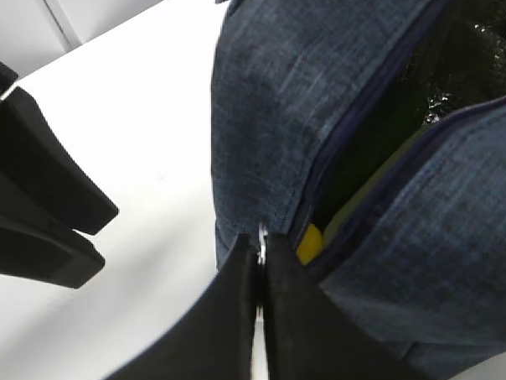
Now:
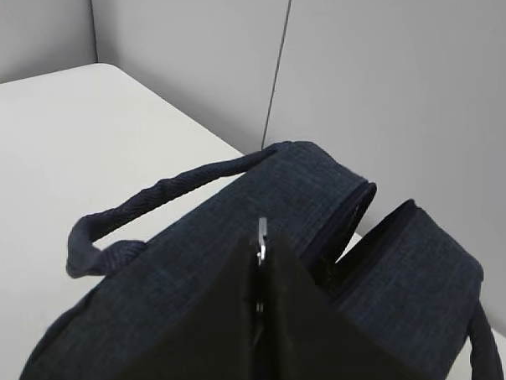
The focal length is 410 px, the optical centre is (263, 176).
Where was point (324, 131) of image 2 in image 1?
out of view
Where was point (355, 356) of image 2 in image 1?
on the gripper
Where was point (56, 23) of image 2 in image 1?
out of view
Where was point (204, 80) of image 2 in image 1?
out of view
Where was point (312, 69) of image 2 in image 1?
out of view
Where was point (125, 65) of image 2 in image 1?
out of view
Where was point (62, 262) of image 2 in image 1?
[210, 149]
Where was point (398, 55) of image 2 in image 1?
out of view
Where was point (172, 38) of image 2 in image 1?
out of view
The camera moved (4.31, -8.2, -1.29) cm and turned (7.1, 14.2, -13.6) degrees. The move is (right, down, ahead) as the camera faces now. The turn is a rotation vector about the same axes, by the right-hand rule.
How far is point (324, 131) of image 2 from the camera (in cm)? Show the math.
Same point in image 1: out of view, so can't triangulate
Depth ≈ 50.7 cm
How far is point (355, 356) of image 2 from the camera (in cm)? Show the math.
Same point in image 1: it moves with the camera, so can't triangulate
Depth ≈ 6.4 cm
